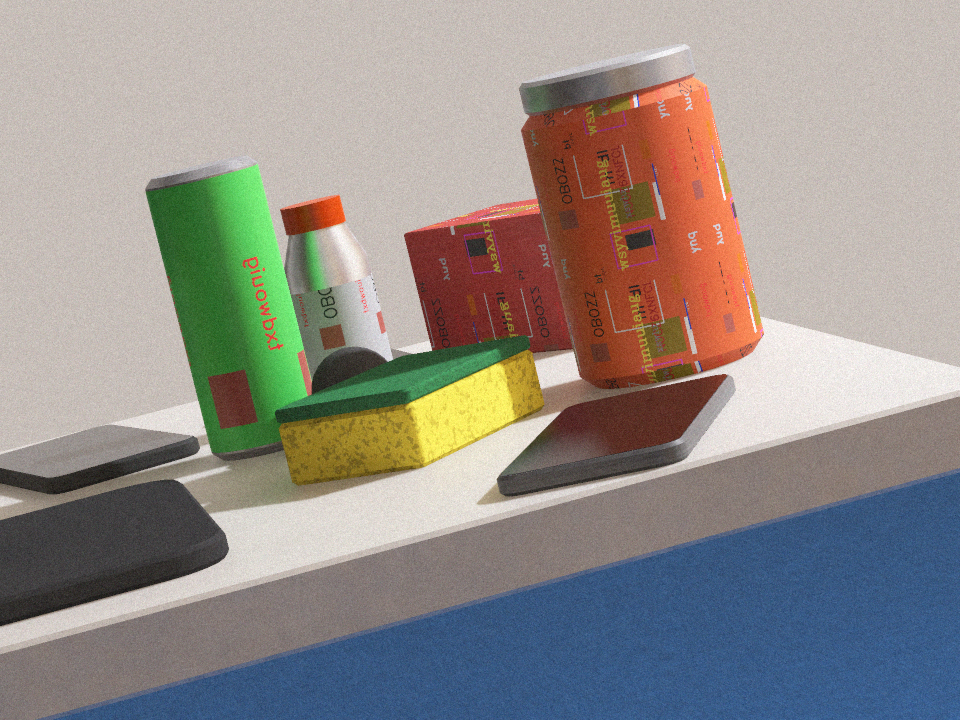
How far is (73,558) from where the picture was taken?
4.101 ft

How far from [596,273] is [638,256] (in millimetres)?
21

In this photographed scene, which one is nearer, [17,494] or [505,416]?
[505,416]

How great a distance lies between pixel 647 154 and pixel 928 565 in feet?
11.609

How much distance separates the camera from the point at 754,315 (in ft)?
4.694

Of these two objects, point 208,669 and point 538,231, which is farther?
point 538,231

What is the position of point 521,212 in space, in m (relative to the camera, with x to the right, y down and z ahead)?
(0.021, -0.074, 1.626)

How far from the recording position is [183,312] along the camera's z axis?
4.882 feet

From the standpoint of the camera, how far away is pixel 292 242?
1.579 meters

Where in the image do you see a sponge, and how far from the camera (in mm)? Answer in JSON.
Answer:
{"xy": [409, 411], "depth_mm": 1329}

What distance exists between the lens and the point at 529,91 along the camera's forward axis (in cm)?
141.7

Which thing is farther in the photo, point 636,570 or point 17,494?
point 636,570

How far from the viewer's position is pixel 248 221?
1479 millimetres

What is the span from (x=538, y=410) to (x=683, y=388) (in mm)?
111

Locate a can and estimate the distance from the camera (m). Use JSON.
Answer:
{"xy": [230, 302], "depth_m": 1.477}

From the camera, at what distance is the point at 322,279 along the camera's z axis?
157.0 cm

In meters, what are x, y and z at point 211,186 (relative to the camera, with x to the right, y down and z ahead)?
(-0.121, -0.078, 1.471)

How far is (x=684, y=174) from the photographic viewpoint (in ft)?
4.604

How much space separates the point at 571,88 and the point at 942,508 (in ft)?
12.925
